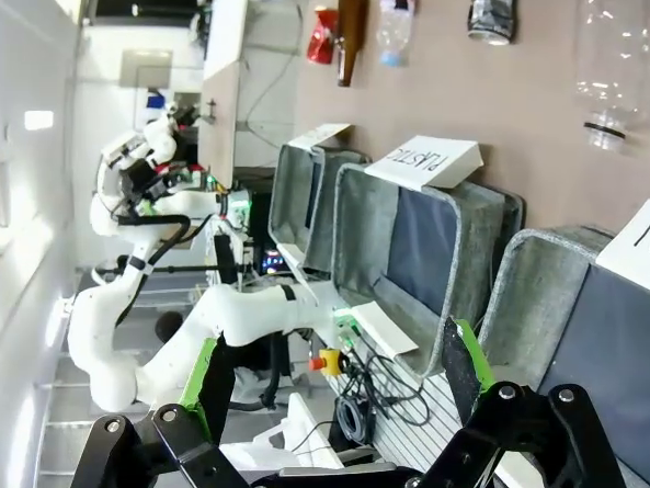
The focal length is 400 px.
the point at column 236, row 279 camera range:
2.01 meters.
the point at column 618, row 237 to the point at column 179, row 18 straight line:
5.64 meters.
the point at column 403, row 462 distance to camera:
0.86 meters.
the point at column 179, row 18 observed depth:
4.50 meters.
the point at column 383, row 23 camera depth:
0.62 meters.
the point at column 236, row 279 distance from the point at column 383, row 23:
1.60 meters.
far object the point at column 48, row 258 vs the point at column 78, row 97:
The point at column 78, row 97.
Euclidean distance the point at column 48, row 258 to the point at column 403, row 462:
4.06 meters.
